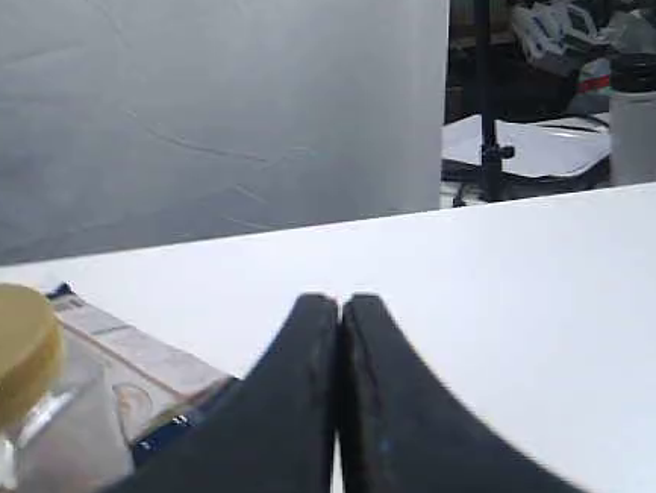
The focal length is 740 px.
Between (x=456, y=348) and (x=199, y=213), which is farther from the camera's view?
(x=199, y=213)

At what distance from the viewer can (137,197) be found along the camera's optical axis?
42.34 inches

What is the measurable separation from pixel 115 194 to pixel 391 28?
45.6 cm

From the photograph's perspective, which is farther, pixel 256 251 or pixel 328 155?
pixel 328 155

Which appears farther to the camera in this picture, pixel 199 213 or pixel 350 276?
pixel 199 213

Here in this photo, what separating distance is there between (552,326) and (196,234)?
68.4cm

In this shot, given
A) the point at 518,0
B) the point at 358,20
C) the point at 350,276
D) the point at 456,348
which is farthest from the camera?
the point at 518,0

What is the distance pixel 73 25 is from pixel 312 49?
0.314 meters

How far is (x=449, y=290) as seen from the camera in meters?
0.583

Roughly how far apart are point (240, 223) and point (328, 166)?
157mm

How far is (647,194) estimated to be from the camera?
2.268ft

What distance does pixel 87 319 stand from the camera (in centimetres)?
56.6

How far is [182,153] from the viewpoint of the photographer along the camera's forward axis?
3.446ft

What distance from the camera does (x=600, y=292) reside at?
55.6 centimetres

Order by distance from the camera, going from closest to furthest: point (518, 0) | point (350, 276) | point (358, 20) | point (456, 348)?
point (456, 348) → point (350, 276) → point (358, 20) → point (518, 0)

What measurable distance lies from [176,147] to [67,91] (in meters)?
0.162

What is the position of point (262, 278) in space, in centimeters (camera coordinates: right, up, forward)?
(-5.5, -2.7, 63.6)

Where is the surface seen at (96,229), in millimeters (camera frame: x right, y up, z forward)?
(-337, 25, 1092)

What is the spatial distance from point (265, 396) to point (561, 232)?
59.8 cm

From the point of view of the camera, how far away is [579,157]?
1.146 metres

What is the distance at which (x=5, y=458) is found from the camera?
27.2cm

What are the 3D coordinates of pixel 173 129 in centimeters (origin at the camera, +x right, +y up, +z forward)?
(-21.6, 16.3, 103.3)

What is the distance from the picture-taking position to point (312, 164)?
1071mm
